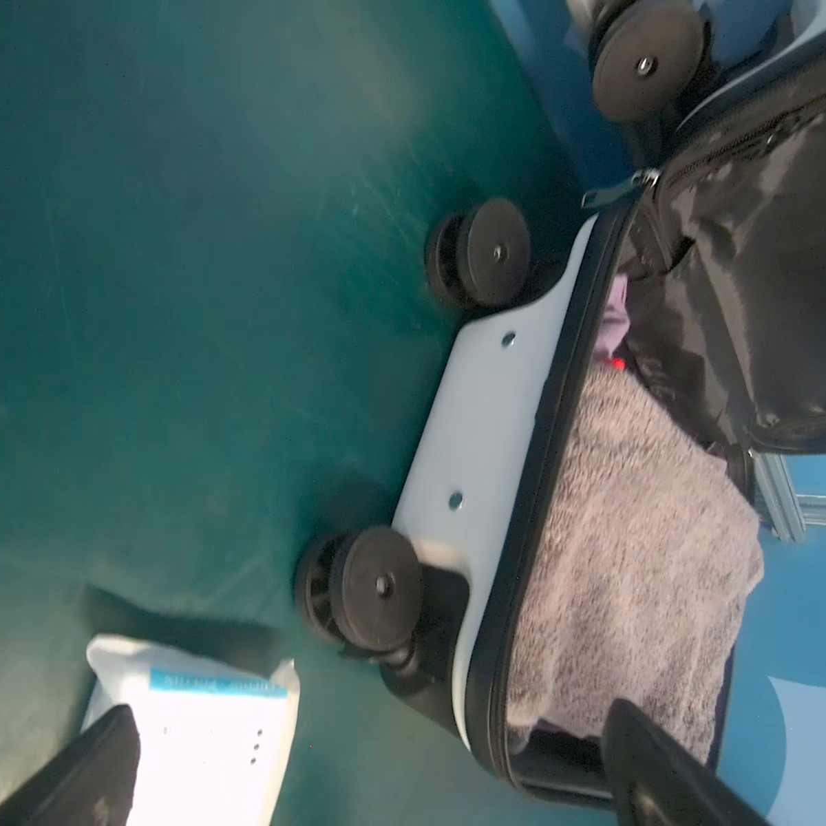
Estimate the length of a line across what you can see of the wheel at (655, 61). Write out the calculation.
Actual span: about 5.8 cm
Edge pixels: (595, 61), (700, 61)
Span in pixels = 700 - 595 = 105 px
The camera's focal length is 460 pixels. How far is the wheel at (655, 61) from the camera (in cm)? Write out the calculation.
Depth = focal length * actual span / span in pixels = 460 * 5.8 / 105 = 25.4 cm
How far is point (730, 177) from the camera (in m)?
0.282
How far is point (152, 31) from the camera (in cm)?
19.7
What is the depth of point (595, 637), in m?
0.263
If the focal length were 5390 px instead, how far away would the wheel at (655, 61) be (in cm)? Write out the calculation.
Depth = focal length * actual span / span in pixels = 5390 * 5.8 / 105 = 297.7 cm
